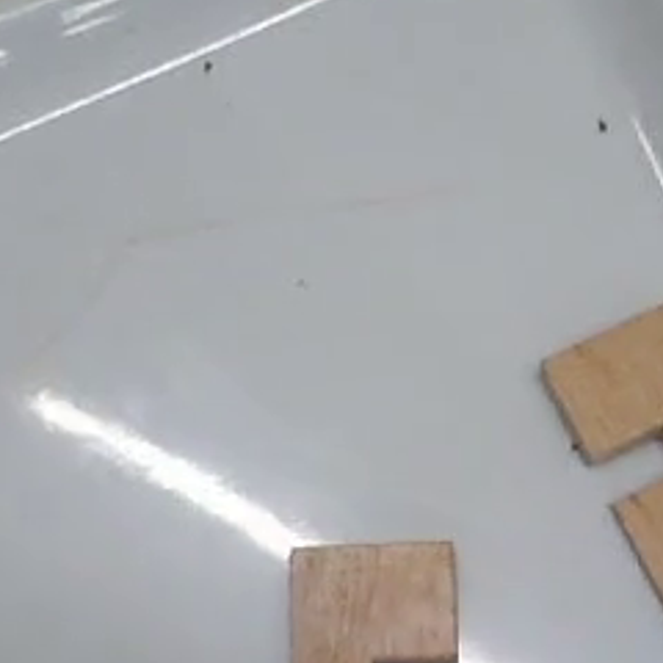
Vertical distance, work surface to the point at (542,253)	0.0 inches
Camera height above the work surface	8.3 inches
